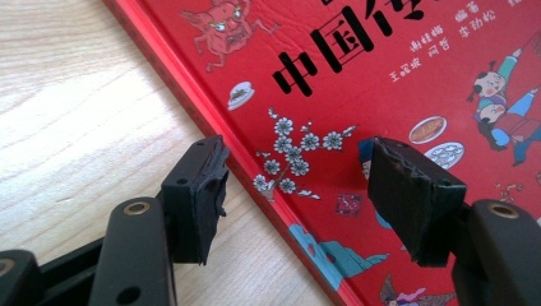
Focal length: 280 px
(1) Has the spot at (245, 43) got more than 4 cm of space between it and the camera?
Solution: yes
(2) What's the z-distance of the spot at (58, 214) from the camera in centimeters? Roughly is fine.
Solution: In this image, the depth of the spot at (58, 214) is roughly 9 cm.
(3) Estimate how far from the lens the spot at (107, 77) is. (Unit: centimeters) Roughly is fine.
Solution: The spot at (107, 77) has a depth from the camera of 10 cm.
